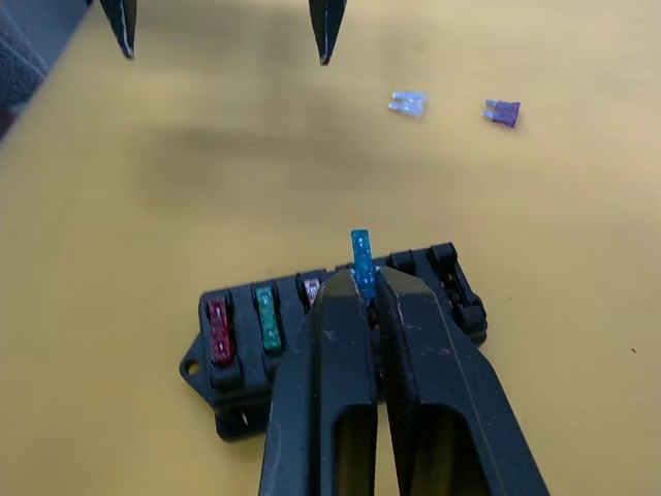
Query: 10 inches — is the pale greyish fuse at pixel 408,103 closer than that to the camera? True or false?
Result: true
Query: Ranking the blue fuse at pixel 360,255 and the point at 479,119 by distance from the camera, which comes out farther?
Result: the point at 479,119
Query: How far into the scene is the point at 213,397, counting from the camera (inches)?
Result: roughly 4.7 inches
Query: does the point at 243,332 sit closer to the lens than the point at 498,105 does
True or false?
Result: true
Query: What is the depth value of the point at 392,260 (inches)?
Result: roughly 5.7 inches
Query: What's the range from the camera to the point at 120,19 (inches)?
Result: roughly 5.8 inches
